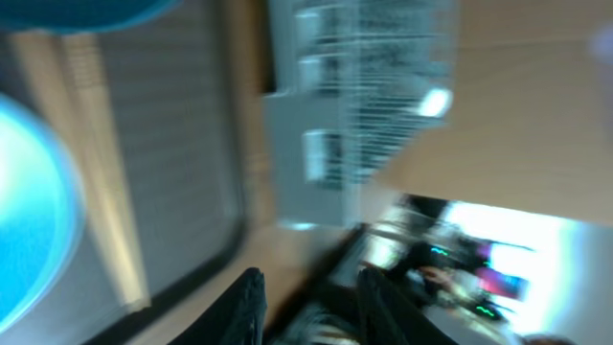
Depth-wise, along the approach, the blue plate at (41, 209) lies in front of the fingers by 60 mm.
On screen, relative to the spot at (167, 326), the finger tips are higher.
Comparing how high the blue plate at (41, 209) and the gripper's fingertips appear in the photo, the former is higher.
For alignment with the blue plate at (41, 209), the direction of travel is left.
